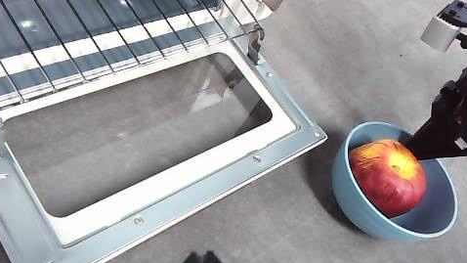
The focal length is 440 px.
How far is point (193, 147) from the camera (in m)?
0.42
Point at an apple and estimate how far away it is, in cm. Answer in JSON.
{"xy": [387, 171], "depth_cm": 39.6}
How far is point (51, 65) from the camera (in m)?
0.36
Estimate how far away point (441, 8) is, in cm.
71.6
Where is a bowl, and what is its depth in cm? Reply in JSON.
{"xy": [431, 219], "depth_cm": 42.1}
